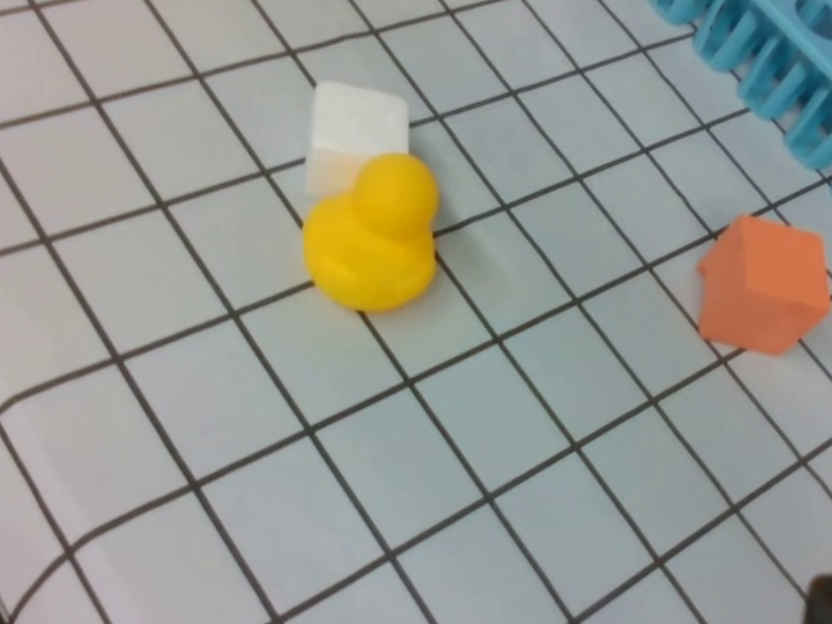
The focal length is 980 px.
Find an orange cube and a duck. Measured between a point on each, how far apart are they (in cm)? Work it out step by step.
Orange cube: pixel (764, 283), depth ≈ 35.6 cm
Duck: pixel (372, 231), depth ≈ 33.0 cm
Offset in the image plane ≈ 14.0 cm
Depth offset = 35.6 − 33.0 = 2.6 cm
Total distance = √(offset in the image plane² + depth offset²) = √(14.0² + 2.6²) = 14.2 cm
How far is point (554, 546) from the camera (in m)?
0.323
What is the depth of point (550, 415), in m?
0.346
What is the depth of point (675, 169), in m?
0.423
